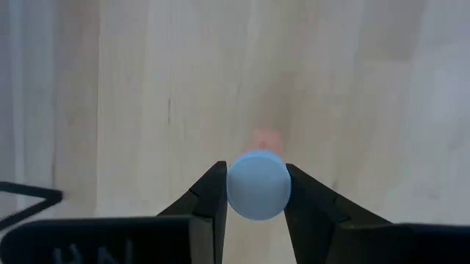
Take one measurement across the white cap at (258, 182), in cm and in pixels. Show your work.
Actual size ≈ 2.7 cm
Endpoints: (258, 150), (258, 220)
Size in pixels = 220 - 150 = 70 px
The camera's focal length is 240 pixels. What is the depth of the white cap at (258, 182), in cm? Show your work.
Distance = focal length × actual size / size in pixels = 240 × 2.7 / 70 = 9.3 cm
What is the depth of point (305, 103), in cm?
21.4
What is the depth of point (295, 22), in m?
0.204
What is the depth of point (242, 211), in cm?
9.2
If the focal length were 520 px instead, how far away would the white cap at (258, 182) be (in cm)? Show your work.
Distance = focal length × actual size / size in pixels = 520 × 2.7 / 70 = 20.1 cm
